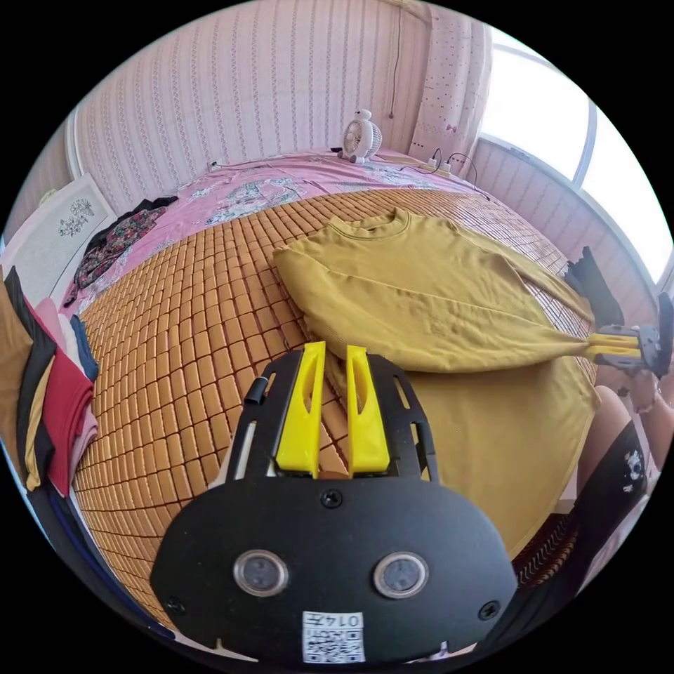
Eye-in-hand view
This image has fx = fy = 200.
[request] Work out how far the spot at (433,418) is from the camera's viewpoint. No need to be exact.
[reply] 8 inches
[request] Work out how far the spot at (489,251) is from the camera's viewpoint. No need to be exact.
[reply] 15 inches
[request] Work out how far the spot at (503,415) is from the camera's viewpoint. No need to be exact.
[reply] 8 inches
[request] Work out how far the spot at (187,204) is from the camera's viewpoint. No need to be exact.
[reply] 23 inches
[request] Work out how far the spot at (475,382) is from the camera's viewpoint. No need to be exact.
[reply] 9 inches
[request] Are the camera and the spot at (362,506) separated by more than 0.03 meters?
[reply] yes
